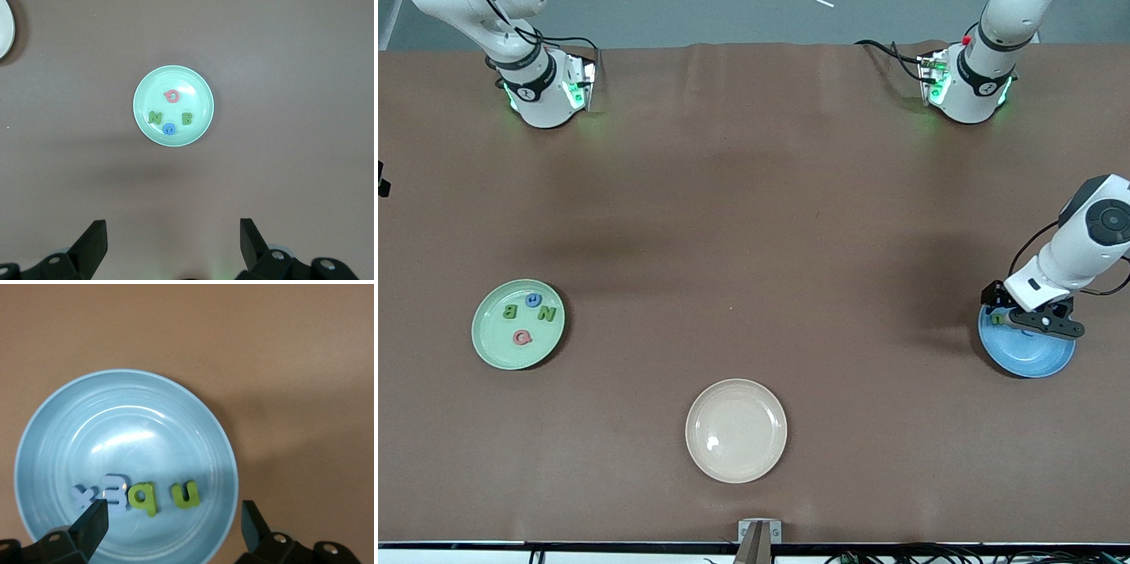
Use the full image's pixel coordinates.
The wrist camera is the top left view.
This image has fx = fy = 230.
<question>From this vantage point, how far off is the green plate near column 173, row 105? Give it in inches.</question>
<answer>23 inches</answer>
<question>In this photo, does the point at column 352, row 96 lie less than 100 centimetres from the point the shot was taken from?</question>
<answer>yes</answer>
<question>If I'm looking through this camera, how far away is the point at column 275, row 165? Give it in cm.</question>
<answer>60 centimetres</answer>
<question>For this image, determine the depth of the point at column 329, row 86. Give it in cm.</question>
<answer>56 centimetres</answer>
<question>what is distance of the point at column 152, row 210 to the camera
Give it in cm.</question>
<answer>63 centimetres</answer>
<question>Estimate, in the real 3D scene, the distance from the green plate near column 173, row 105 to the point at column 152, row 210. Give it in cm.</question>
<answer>30 centimetres</answer>
